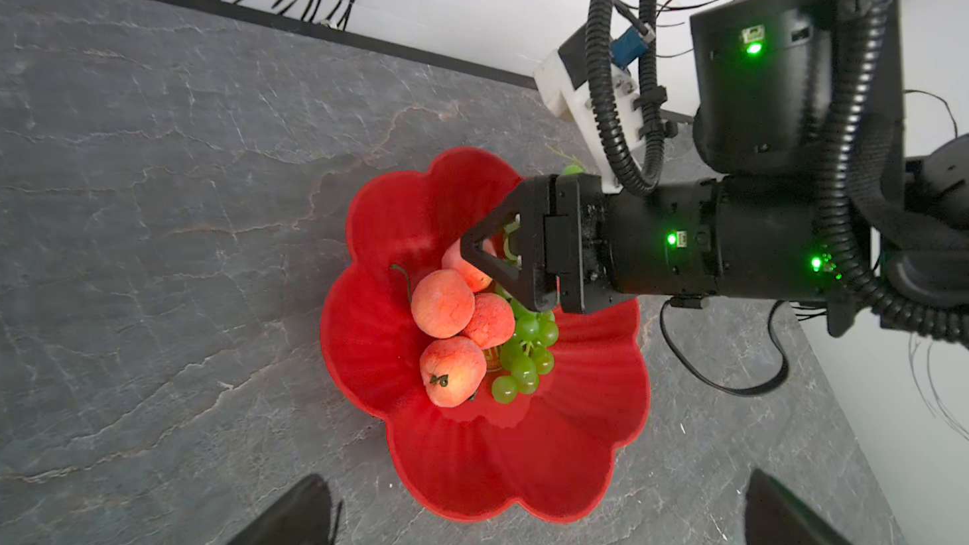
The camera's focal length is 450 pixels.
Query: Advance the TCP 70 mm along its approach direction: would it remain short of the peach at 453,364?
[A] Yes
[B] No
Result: A
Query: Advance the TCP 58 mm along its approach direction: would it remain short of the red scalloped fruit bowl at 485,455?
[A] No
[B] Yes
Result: B
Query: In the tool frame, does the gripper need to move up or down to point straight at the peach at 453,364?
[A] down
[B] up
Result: A
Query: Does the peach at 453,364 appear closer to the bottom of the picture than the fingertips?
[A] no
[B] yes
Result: A
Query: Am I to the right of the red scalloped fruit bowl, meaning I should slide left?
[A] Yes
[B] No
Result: A
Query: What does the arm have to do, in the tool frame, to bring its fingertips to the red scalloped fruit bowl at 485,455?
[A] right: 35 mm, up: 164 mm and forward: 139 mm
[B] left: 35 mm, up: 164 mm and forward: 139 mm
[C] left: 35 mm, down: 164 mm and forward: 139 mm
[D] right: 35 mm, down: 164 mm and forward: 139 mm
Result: C
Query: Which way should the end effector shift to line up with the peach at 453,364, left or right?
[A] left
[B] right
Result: A
